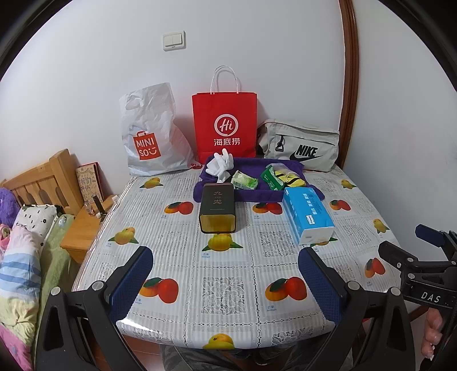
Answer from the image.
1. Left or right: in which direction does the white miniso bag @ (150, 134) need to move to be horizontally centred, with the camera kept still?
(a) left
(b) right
(b)
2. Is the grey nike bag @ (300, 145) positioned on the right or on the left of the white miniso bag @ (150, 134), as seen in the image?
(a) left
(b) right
(b)
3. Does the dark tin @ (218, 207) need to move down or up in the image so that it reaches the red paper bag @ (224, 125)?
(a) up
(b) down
(a)
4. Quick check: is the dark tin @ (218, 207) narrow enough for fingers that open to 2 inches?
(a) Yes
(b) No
(b)
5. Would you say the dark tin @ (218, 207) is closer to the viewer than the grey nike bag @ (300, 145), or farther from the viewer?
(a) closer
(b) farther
(a)
